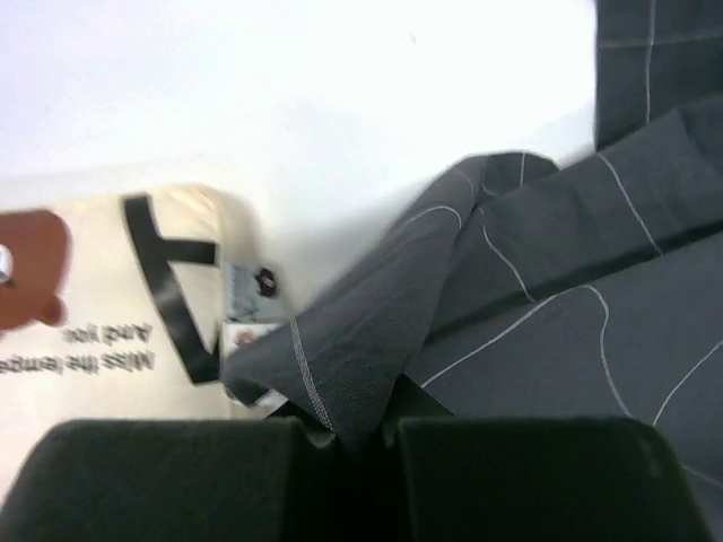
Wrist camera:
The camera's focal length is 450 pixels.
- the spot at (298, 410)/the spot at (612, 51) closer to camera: The spot at (298, 410)
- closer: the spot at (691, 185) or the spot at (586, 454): The spot at (586, 454)
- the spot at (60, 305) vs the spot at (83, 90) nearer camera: The spot at (60, 305)
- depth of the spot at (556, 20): 29.9 centimetres
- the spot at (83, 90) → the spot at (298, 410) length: 37.4 centimetres
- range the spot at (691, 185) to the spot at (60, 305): 39.8 centimetres
